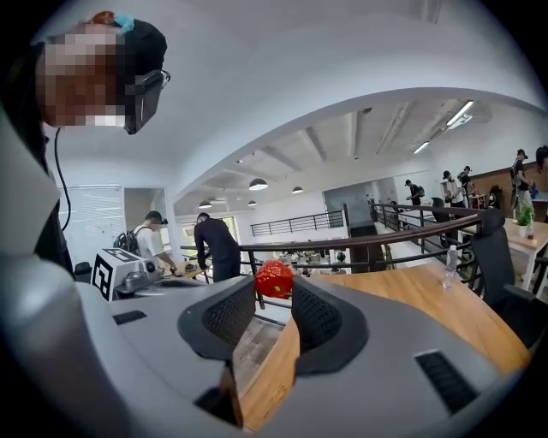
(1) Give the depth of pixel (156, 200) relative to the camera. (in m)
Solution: 2.15
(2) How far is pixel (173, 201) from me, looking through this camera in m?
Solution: 2.19
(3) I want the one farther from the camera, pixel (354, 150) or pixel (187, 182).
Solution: pixel (354, 150)
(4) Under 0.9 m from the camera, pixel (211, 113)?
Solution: nope
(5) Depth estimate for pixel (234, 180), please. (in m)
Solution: 5.12
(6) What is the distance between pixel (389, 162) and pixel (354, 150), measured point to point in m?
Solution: 1.72
